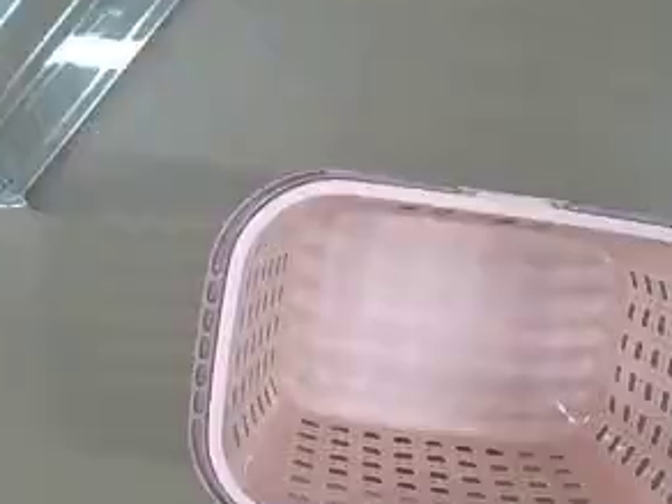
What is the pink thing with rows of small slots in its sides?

It is a pink plastic basket.

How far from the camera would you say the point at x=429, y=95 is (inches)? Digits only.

24.5

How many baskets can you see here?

There is one basket.

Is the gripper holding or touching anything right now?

Nothing that can be seen.

